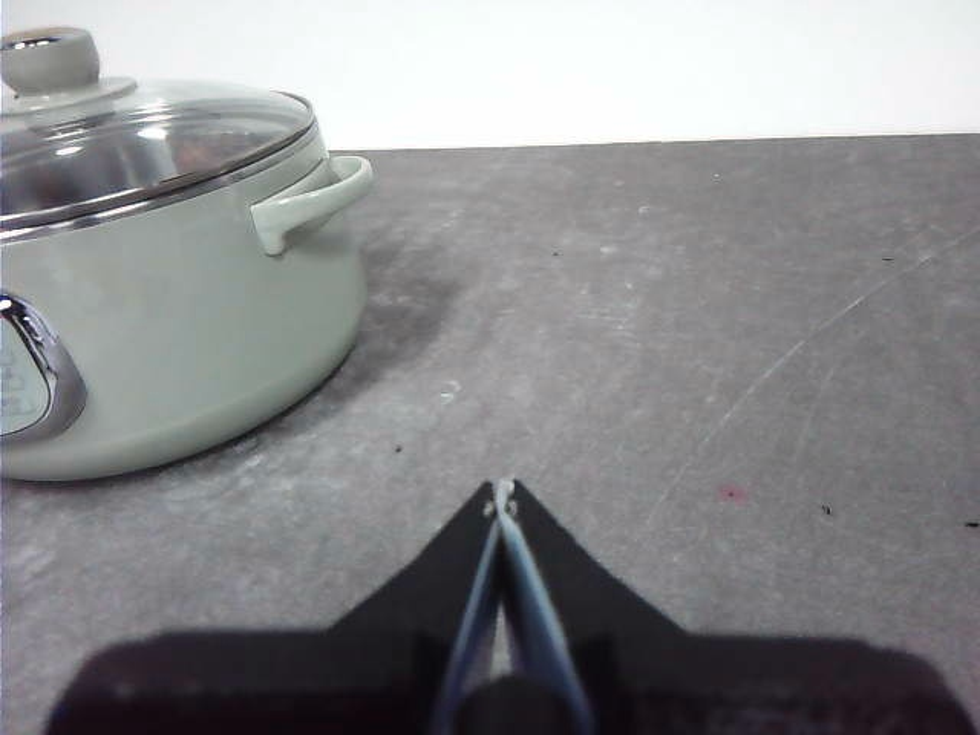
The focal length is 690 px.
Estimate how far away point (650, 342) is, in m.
0.405
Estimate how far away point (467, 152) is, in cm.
78.2
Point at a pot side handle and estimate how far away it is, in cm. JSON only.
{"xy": [300, 210], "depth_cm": 31.0}
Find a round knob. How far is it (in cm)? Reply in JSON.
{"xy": [46, 60], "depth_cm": 31.8}
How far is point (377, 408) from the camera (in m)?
0.377
